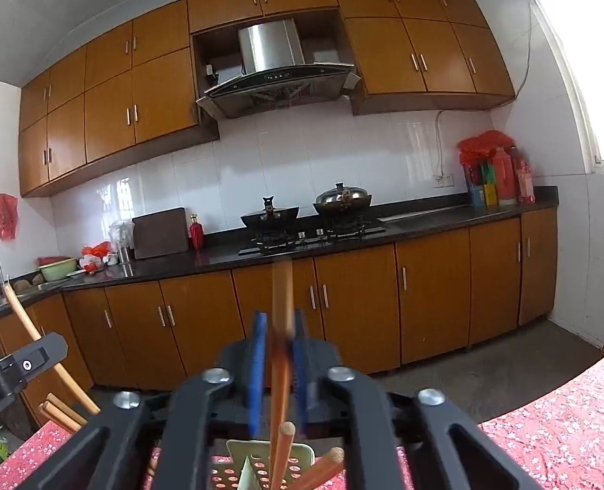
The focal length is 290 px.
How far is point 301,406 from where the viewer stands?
0.070 metres

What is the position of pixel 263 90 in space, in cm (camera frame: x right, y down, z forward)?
(-19.2, -82.5, 139.2)

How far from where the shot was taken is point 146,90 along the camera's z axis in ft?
4.449

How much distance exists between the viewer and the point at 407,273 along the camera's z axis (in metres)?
1.311

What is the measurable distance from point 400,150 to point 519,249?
978 mm

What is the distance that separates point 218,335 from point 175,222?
84.9 centimetres

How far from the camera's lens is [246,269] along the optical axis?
1.299 meters

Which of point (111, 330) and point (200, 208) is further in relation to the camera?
point (200, 208)

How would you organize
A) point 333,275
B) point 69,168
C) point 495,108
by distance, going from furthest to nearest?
point 495,108 → point 69,168 → point 333,275

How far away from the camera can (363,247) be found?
50.88 inches

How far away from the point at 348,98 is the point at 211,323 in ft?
5.230

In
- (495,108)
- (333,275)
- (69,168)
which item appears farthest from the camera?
(495,108)

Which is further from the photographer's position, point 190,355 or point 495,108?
point 495,108

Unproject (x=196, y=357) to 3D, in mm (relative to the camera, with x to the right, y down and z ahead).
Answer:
(-537, 583, 1359)

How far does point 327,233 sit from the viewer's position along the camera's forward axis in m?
1.442

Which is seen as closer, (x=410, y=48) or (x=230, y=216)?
(x=410, y=48)

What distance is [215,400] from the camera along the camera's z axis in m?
0.068

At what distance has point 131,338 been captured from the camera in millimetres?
1345

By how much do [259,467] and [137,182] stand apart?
2053 millimetres

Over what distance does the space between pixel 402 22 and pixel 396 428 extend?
1961 millimetres

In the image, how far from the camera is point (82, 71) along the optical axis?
4.294ft

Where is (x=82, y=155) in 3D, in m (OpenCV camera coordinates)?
(-1.375, -0.578, 1.403)

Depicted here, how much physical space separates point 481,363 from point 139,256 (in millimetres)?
2206
